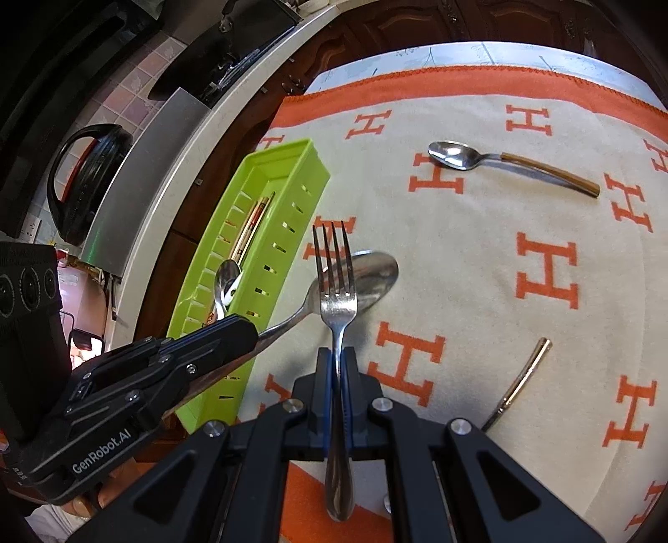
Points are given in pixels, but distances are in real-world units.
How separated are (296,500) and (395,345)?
15.2 cm

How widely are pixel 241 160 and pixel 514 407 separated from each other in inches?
20.20

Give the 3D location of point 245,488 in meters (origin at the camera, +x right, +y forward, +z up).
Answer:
(-0.021, 0.044, -0.047)

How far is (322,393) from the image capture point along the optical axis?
0.279 feet

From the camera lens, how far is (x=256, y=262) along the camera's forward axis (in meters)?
0.20

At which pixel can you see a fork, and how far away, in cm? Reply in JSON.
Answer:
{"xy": [336, 288], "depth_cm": 14.0}

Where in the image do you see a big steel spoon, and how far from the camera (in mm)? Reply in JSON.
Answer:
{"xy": [367, 280], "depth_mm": 161}

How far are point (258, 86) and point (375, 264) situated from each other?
0.45 m

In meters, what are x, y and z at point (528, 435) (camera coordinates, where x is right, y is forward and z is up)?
(0.110, 0.095, -0.084)

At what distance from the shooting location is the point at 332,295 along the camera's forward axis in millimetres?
139

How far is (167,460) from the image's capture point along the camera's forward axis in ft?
0.15

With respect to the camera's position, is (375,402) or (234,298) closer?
(375,402)

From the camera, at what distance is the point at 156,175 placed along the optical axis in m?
0.32

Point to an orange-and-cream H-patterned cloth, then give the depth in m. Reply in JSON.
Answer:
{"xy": [479, 251], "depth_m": 0.146}

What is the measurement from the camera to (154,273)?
33.7 centimetres

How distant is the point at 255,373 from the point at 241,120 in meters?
0.43

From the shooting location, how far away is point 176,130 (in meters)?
0.32

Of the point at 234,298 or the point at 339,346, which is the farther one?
the point at 234,298

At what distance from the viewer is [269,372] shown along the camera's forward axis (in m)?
0.21

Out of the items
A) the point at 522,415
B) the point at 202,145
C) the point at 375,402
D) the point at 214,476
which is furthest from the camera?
the point at 202,145
